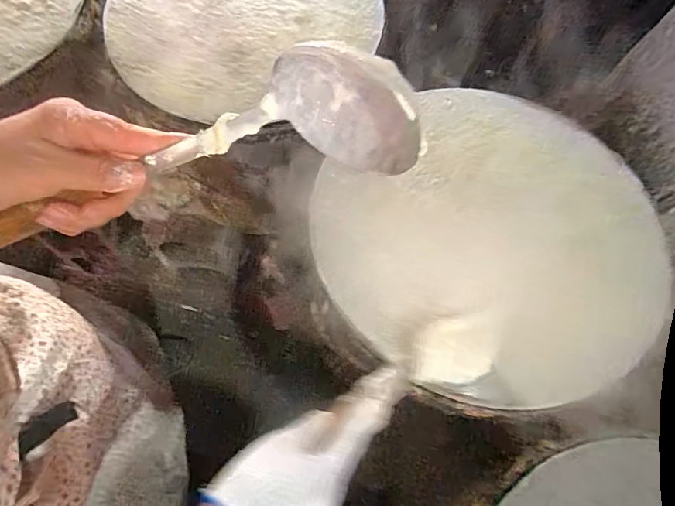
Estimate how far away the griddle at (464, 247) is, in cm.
50.7
